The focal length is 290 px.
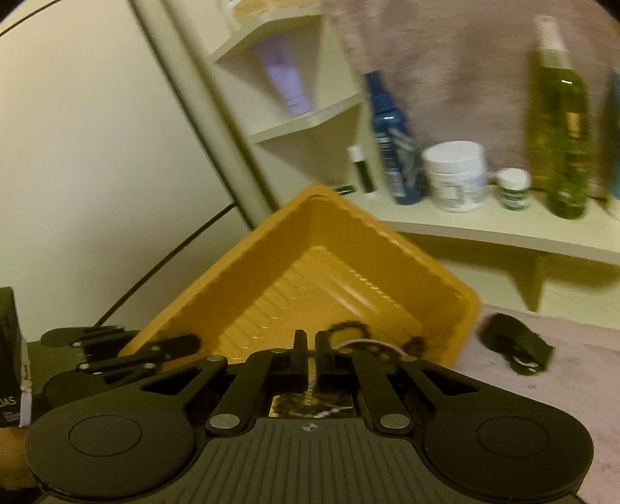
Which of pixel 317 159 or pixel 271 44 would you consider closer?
pixel 271 44

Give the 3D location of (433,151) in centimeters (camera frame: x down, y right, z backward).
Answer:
(-11.6, 12.7, -25.7)

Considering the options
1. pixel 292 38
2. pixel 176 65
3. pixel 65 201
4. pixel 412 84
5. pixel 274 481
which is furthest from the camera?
pixel 176 65

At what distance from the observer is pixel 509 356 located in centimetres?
20.6

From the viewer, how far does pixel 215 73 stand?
29.7 centimetres

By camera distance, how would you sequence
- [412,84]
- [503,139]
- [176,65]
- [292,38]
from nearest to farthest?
[503,139] → [412,84] → [292,38] → [176,65]

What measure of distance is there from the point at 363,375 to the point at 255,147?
34.7cm

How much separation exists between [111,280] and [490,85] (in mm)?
613

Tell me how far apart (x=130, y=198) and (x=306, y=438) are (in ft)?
1.717

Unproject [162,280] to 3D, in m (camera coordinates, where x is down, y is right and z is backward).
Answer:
(0.028, -0.279, -0.503)

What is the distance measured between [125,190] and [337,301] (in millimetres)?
416

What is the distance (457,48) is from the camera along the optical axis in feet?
0.609

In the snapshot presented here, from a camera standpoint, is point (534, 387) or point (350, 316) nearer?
point (534, 387)

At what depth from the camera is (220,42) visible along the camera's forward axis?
28.1cm

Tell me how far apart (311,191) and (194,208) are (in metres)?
0.329

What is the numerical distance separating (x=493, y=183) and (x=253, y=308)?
0.284 m

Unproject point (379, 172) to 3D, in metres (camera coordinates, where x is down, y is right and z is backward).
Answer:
(-0.113, 0.087, -0.331)

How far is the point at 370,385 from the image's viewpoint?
7.1 centimetres

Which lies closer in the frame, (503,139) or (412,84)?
(503,139)

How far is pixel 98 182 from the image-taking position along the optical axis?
389 millimetres

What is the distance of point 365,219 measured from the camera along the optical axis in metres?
0.275

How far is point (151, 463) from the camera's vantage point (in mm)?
38

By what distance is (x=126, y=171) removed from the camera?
421 mm
